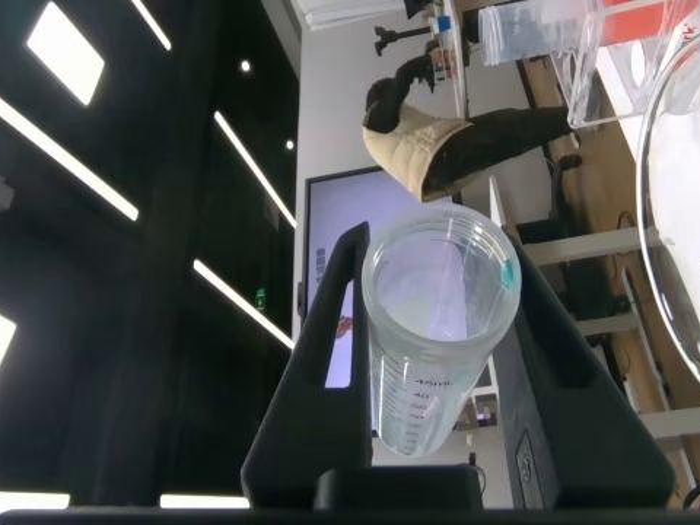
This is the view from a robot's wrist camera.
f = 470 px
The spot at (x=200, y=426) sits 4.1 m from the camera.
The spot at (x=133, y=283) sits 3.9 m from the camera.
The spot at (x=153, y=212) sits 4.2 m from the camera.
The spot at (x=187, y=73) sits 4.9 m from the camera.
The spot at (x=694, y=206) sits 0.3 m from the camera.
The spot at (x=652, y=429) sits 1.3 m from the camera.
